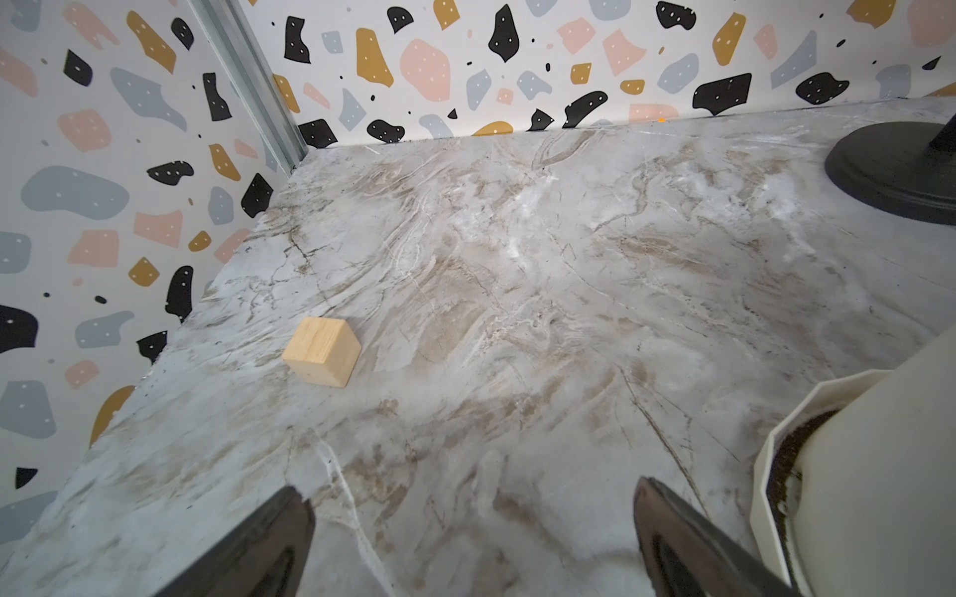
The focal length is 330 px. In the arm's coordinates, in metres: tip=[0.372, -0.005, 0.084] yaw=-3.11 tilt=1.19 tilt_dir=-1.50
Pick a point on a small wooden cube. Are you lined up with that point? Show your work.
Small wooden cube: at (323, 349)
Where the gripper would land, going straight down: (491, 547)
Gap right in the picture ≈ -0.092 m
Gap up in the picture ≈ 0.089 m
Picture right, in the arm's axes = (cos(yaw), sin(yaw)) = (cos(-3.11), sin(-3.11)) = (-1.000, -0.032)
Picture up, in the arm's axes = (-sin(yaw), cos(yaw)) = (0.032, -1.000)
Move = gap right × picture right + gap up × picture up = -0.092 × (-1.000, -0.032) + 0.089 × (0.032, -1.000) = (0.095, -0.086) m
Target = tip + move = (0.372, -0.005) + (0.095, -0.086) = (0.467, -0.091) m
Distance to move = √(0.095² + (-0.086)²) = 0.128 m
Lined up (within 0.02 m)? 0.128 ≥ 0.02, so no
